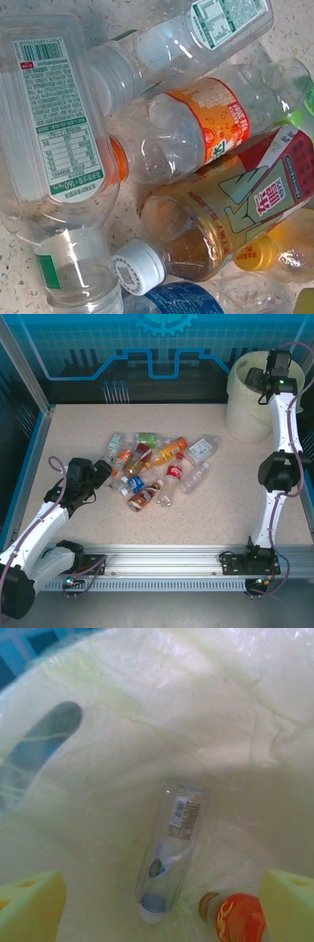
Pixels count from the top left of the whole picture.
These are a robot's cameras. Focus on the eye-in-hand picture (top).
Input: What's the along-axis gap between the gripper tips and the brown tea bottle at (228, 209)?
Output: Approx. 12.2 cm.
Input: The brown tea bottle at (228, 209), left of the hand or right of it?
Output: Pretty sure it's right.
